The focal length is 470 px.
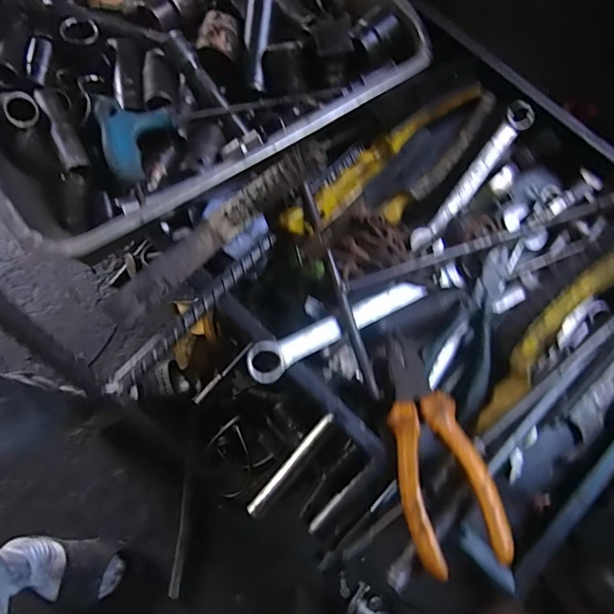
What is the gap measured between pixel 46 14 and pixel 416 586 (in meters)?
1.046

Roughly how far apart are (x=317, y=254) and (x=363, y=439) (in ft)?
0.487

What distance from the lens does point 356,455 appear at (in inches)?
24.60

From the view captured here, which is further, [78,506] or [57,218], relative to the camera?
[78,506]

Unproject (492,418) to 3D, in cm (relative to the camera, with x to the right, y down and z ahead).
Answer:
(14.7, 8.8, 37.3)

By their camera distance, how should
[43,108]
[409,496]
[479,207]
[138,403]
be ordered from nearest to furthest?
[409,496] → [43,108] → [479,207] → [138,403]

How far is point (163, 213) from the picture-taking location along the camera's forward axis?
0.339 meters

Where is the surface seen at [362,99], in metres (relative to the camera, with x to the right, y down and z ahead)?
(0.046, -0.172, 0.391)

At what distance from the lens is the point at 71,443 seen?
3.423 ft

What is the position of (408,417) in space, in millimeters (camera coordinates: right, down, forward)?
(76, 83, 352)

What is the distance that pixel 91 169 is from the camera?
36.7 cm

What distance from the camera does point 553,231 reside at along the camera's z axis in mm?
434

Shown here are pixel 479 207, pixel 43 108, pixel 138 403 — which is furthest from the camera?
pixel 138 403

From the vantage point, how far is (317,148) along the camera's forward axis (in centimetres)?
43.2

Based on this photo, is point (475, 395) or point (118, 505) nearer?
point (475, 395)

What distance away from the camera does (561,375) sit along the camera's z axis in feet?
1.239

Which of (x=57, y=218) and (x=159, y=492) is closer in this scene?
(x=57, y=218)

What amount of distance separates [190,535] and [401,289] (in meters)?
0.818

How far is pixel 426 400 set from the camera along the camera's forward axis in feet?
1.164

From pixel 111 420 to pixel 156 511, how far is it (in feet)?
0.710

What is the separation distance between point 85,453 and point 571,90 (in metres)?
1.186

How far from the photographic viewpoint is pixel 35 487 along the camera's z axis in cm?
103.4

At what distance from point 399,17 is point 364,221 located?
0.200 m
